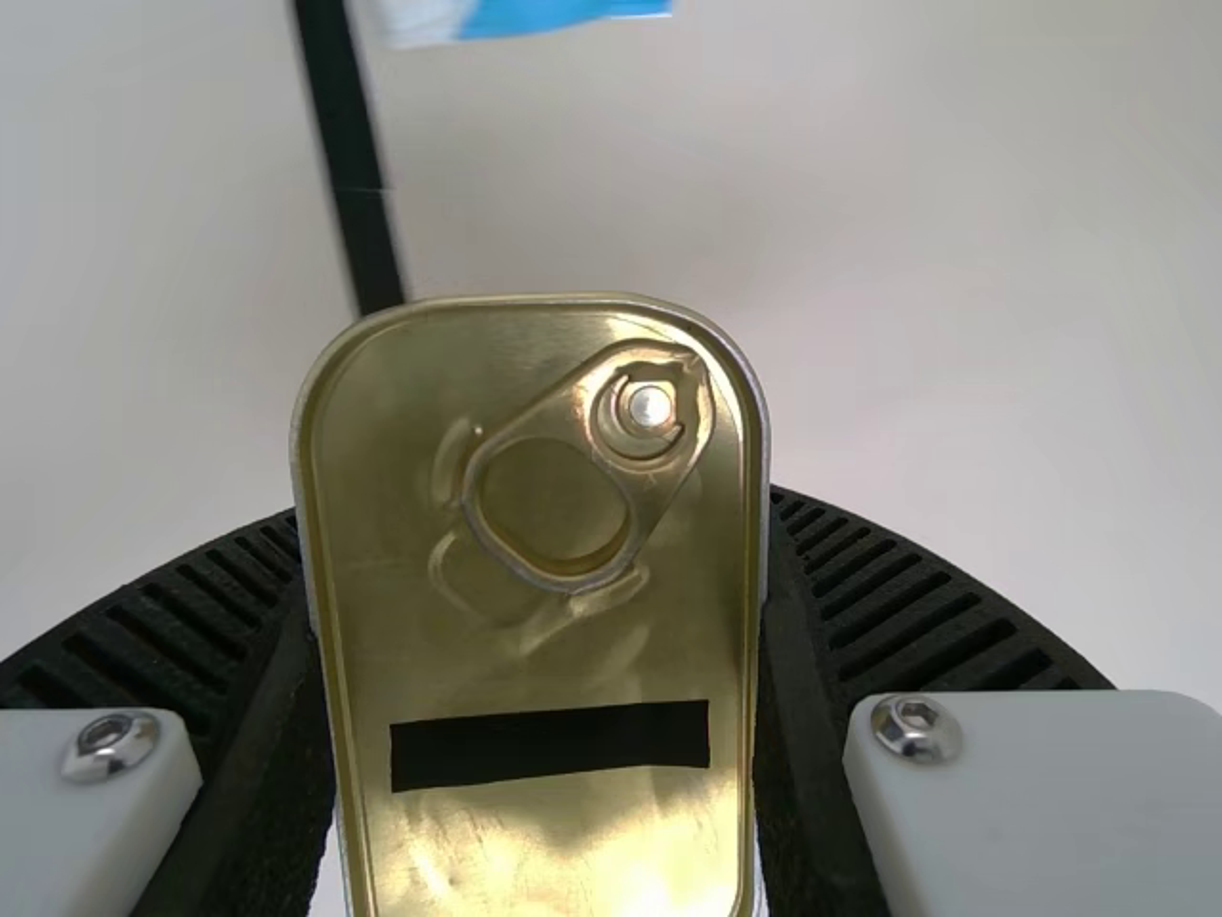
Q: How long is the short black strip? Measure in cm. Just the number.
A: 3.8
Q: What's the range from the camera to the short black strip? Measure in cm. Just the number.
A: 9.1
